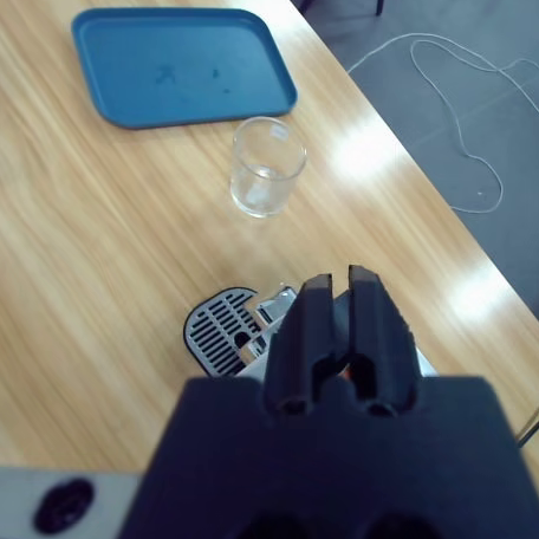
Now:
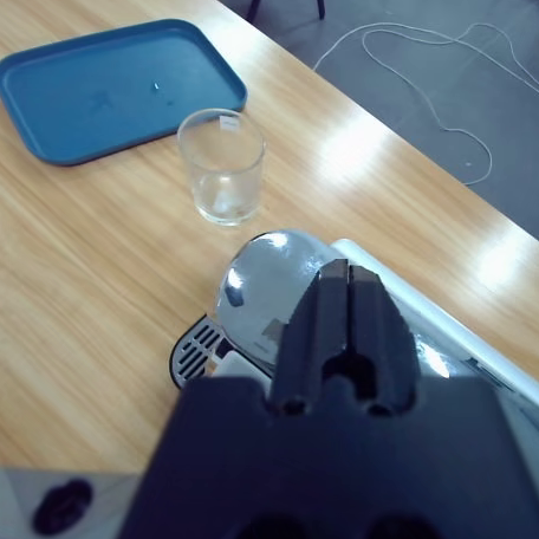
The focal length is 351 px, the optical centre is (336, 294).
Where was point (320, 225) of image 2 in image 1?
[333, 234]
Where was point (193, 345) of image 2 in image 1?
[206, 315]
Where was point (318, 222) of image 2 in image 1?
[332, 231]
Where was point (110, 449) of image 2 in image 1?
[118, 385]
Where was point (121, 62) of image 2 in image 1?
[190, 39]
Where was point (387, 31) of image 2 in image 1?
[436, 44]
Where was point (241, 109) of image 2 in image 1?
[288, 112]
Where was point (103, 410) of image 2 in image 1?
[118, 351]
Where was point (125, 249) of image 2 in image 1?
[162, 217]
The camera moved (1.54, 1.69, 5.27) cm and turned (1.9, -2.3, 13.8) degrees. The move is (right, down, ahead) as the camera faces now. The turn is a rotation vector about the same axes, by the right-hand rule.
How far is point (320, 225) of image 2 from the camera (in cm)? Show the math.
Same point in image 1: (333, 234)
Lens distortion: small
With the camera's turn undone = (333, 234) rotated by (-1.9, 2.3, -13.8) degrees = (334, 247)
Parallax in y = 247 - 225 = 22 px
Pixels from centre = 247 - 294 = -47 px
Depth = (focal length × move down - pixels from centre × move ahead) / parallax = (351 × 1.69 - (-47) × 5.27) / 22 = (593.19 - (-247.69)) / 22 = 840.88 / 22 = 38.2 cm
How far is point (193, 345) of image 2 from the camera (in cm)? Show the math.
Same point in image 1: (206, 315)
Lens distortion: small
With the camera's turn undone = (206, 315) rotated by (-1.9, 2.3, -13.8) degrees = (231, 355)
Parallax in x = 231 - 193 = 38 px
Pixels from centre = 231 - 336 = -105 px
Depth = (focal length × move right - pixels from centre × move ahead) / parallax = (351 × 1.54 - (-105) × 5.27) / 38 = (540.54 - (-553.35)) / 38 = 1093.89 / 38 = 28.8 cm
